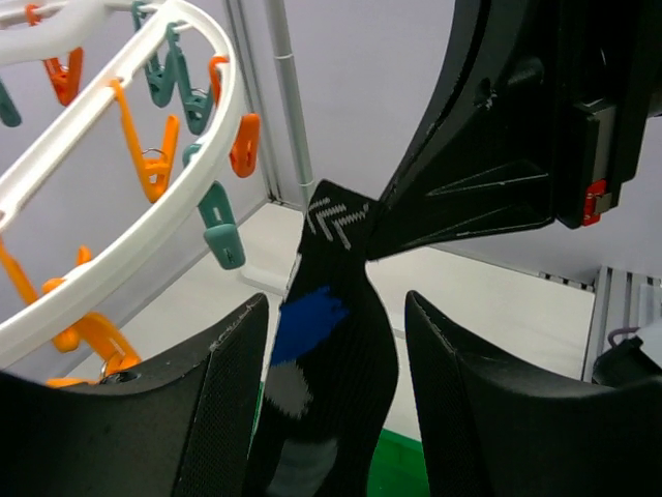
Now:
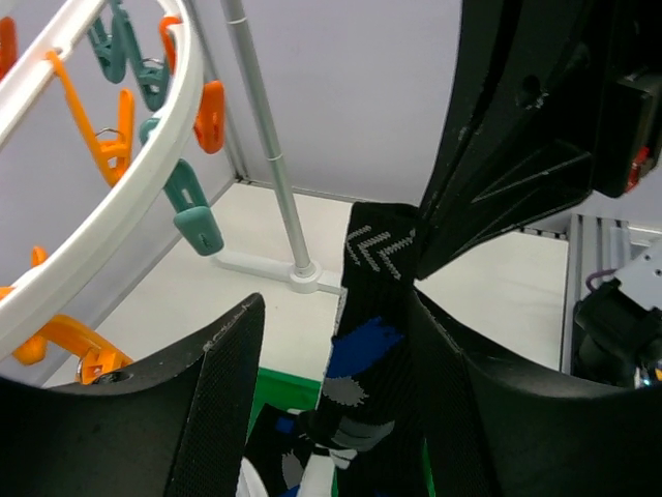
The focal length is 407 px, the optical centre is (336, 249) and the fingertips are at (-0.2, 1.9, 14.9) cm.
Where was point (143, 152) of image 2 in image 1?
[184, 173]
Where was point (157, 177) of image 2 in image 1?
[194, 196]
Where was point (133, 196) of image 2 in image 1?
[171, 211]
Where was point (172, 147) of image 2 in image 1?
[209, 170]
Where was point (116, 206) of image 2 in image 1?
[155, 218]
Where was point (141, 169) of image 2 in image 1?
[181, 188]
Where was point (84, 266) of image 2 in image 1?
[121, 271]
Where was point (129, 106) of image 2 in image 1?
[174, 129]
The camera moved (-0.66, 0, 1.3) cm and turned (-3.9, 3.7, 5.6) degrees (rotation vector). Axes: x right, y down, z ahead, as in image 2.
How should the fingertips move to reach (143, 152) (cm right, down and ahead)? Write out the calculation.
Same point in image 1: (184, 173)
Lens distortion: small
Without the rotation = (184, 173) rotated by (3.9, -3.7, -5.6) degrees = (142, 159)
Shift in y = 159 - 152 = 7 px, too small to triangulate
Depth by eye ≈ 14.7 cm
Right of the camera = (x - centre x) · depth / focal length = (143 - 336) · 14.7 / 407 = -7.0 cm
Down from the camera = (y - centre y) · depth / focal length = (152 - 249) · 14.7 / 407 = -3.5 cm
Offset = (right, down, depth) - fingertips = (-7.0, -3.5, 14.7) - (-0.2, 1.9, 14.9) = (-6.8, -5.4, -0.2) cm
Is that point where the fingertips would close? no
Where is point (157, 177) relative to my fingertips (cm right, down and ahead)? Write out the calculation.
Same point in image 1: (194, 196)
Lens distortion: small
Without the rotation = (194, 196) rotated by (3.9, -3.7, -5.6) degrees = (156, 182)
Shift in y = 182 - 177 = 5 px, too small to triangulate
Depth by eye ≈ 15.0 cm
Right of the camera = (x - centre x) · depth / focal length = (157 - 336) · 15.0 / 407 = -6.6 cm
Down from the camera = (y - centre y) · depth / focal length = (177 - 249) · 15.0 / 407 = -2.7 cm
Offset = (right, down, depth) - fingertips = (-6.6, -2.7, 15.0) - (-0.2, 1.9, 14.9) = (-6.4, -4.6, 0.1) cm
Is that point where the fingertips would close? no
